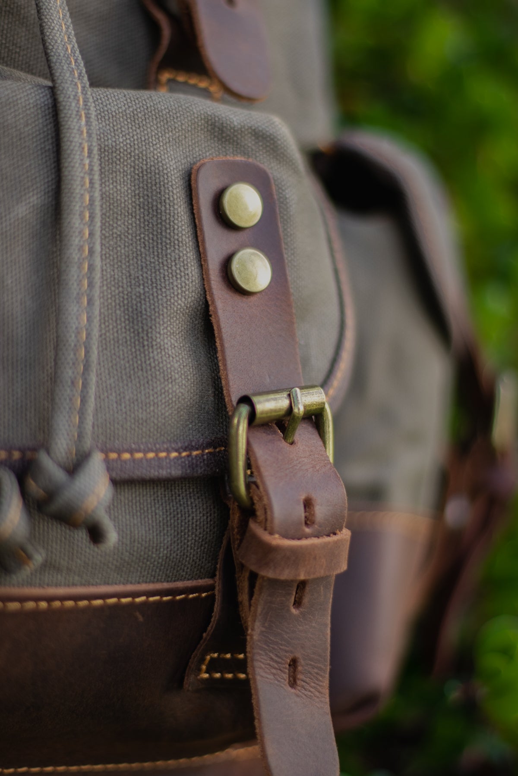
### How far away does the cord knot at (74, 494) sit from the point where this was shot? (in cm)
29.8

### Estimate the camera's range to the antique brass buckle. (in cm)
32.8

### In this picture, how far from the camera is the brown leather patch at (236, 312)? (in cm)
33.9

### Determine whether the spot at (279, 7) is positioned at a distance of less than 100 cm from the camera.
yes

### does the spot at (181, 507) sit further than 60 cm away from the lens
no

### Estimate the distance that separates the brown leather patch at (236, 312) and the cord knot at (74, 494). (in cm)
8.6

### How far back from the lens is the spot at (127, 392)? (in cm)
32.5

